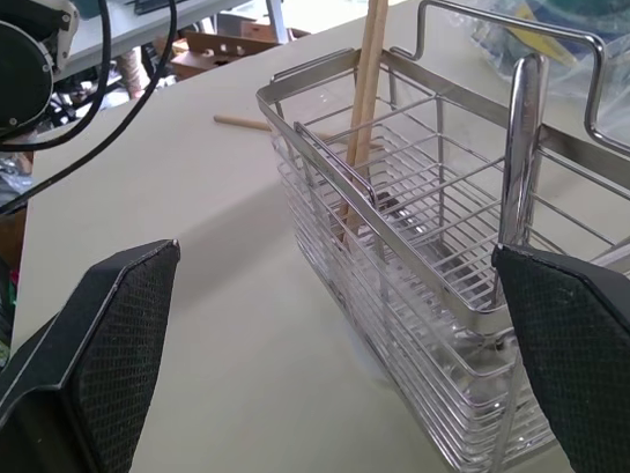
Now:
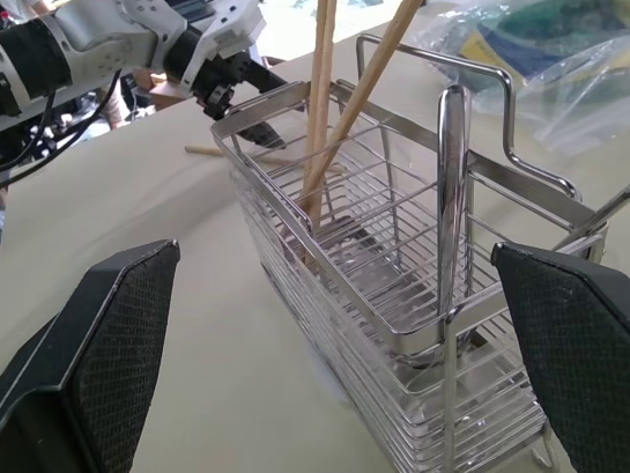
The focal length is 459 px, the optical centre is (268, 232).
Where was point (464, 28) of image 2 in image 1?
[511, 1]
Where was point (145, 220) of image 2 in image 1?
[173, 189]
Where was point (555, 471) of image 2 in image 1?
hidden
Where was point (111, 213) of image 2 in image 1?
[139, 181]
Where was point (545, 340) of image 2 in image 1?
on the gripper
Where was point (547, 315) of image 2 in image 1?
on the gripper
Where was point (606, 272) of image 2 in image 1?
on the gripper
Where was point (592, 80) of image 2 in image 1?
out of view
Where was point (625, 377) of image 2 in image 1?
on the gripper
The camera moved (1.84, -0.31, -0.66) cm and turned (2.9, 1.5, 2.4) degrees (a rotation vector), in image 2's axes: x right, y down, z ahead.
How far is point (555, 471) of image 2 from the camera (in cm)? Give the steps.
Same point in image 1: hidden, so can't triangulate
Depth by eye ≈ 21.5 cm
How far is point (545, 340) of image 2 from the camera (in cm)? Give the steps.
Same point in image 1: it moves with the camera, so can't triangulate
Depth by eye ≈ 8.2 cm
